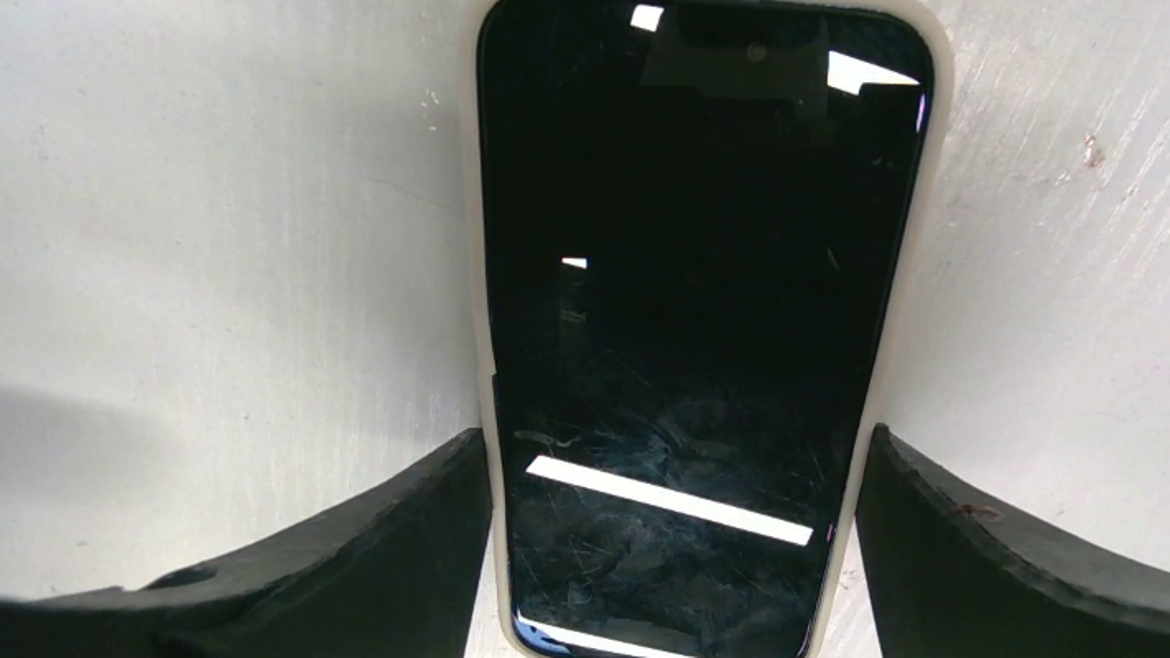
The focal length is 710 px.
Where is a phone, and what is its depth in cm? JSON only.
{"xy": [705, 106], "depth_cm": 10.9}
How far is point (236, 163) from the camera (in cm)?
12.7
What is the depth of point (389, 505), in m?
0.098
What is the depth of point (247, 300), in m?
0.139
